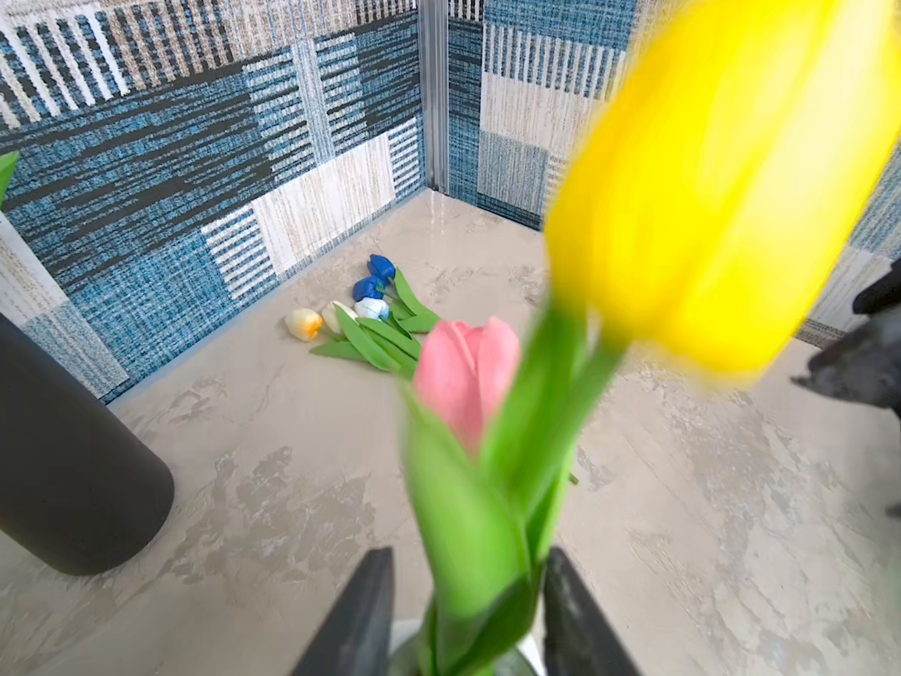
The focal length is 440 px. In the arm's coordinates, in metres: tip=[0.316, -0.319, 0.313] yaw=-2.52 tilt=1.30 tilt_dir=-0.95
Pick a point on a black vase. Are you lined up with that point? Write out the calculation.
Black vase: pixel (1, 423)
Where the gripper would land if lowered vertically: (459, 575)
Offset right in the picture ≈ -0.276 m
Offset up in the picture ≈ 0.126 m
Picture right, in the arm's axes = (cos(yaw), sin(yaw)) = (cos(-2.52), sin(-2.52)) = (-0.813, -0.582)
Picture up, in the arm's axes = (-sin(yaw), cos(yaw)) = (0.582, -0.813)
Move = offset right × picture right + offset up × picture up = -0.276 × (-0.813, -0.582) + 0.126 × (0.582, -0.813) = (0.298, 0.058) m
New position = tip + move = (0.316, -0.319) + (0.298, 0.058) = (0.614, -0.261) m
Length of the move = √(0.298² + 0.058²) = 0.304 m
Lined up (within 0.02 m)? 0.304 ≥ 0.02, so no
